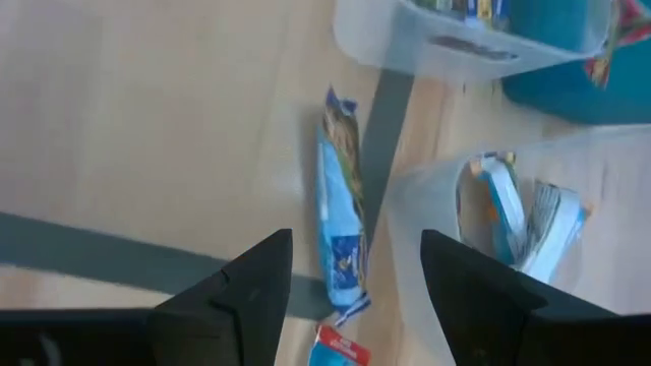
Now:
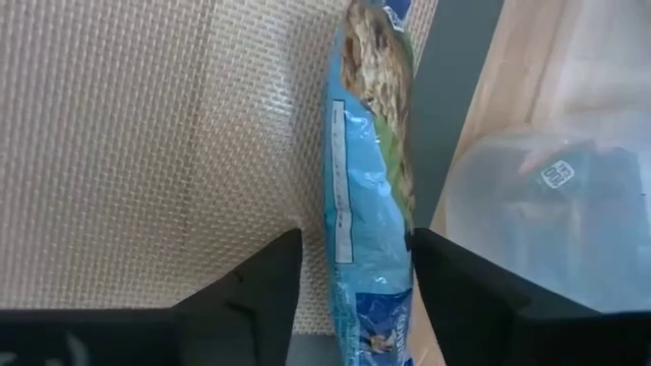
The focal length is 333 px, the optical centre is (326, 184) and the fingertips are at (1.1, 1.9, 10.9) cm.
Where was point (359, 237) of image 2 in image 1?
[331, 206]
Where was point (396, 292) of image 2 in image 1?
[352, 234]
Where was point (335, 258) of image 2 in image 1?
[320, 218]
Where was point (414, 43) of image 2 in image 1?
[359, 122]
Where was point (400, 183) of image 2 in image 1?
[350, 180]
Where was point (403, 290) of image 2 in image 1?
[354, 234]
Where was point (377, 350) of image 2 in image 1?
[343, 267]
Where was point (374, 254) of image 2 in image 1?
[339, 214]
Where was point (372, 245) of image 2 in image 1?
[337, 210]
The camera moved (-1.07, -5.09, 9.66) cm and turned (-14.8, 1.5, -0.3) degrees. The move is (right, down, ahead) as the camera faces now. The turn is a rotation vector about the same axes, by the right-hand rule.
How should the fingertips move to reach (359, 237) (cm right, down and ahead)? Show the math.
Same point in image 1: (331, 206)
Lens distortion: small
With the camera's turn undone = (331, 206) rotated by (14.8, -1.5, 0.3) degrees = (322, 119)
Parallax in y = 119 - 237 = -118 px
Pixels from centre = 119 - 184 = -65 px
Depth = (focal length * move down - pixels from centre * move ahead) / parallax = (333 * (-5.09) - (-65) * 9.66) / (-118) = (-1694.97 - (-627.9)) / (-118) = -1067.07 / (-118) = 9.0 cm
Right of the camera = (x - centre x) * depth / focal length = (359 - 326) * 9.0 / 333 = 0.9 cm
Down from the camera = (y - centre y) * depth / focal length = (237 - 184) * 9.0 / 333 = 1.4 cm
From the fingertips = (right, down, depth) - fingertips = (0.9, 1.4, 9.0) - (1.1, 1.9, 10.9) = (-0.2, -0.5, -1.9) cm
Between the fingers? maybe
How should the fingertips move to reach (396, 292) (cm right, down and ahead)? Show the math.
Same point in image 1: (352, 234)
Lens distortion: small
With the camera's turn undone = (352, 234) rotated by (14.8, -1.5, 0.3) degrees = (343, 148)
Parallax in y = 148 - 292 = -144 px
Pixels from centre = 148 - 184 = -36 px
Depth = (focal length * move down - pixels from centre * move ahead) / parallax = (333 * (-5.09) - (-36) * 9.66) / (-144) = (-1694.97 - (-347.76)) / (-144) = -1347.21 / (-144) = 9.4 cm
Right of the camera = (x - centre x) * depth / focal length = (396 - 326) * 9.4 / 333 = 2.0 cm
Down from the camera = (y - centre y) * depth / focal length = (292 - 184) * 9.4 / 333 = 3.0 cm
From the fingertips = (right, down, depth) - fingertips = (2.0, 3.0, 9.4) - (1.1, 1.9, 10.9) = (0.9, 1.1, -1.5) cm
Between the fingers? yes
